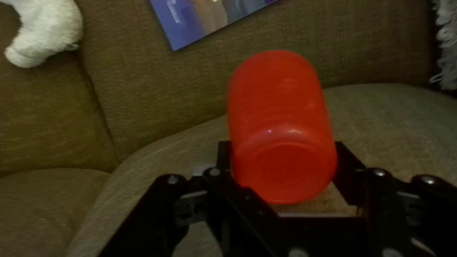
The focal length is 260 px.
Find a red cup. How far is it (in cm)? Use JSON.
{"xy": [283, 144], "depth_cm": 13.4}
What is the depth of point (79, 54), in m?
0.423
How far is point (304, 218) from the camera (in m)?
0.096
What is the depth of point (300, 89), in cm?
15.5
